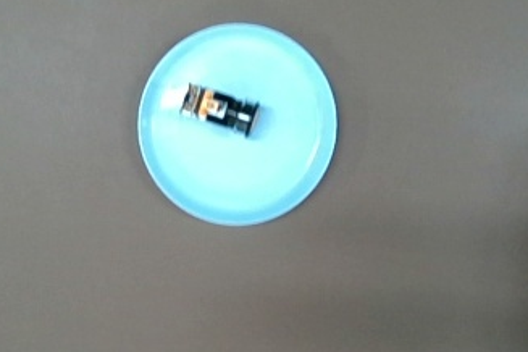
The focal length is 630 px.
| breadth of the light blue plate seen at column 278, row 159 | 187 millimeters |
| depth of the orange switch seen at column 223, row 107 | 560 millimeters |
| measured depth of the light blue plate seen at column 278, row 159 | 599 millimeters |
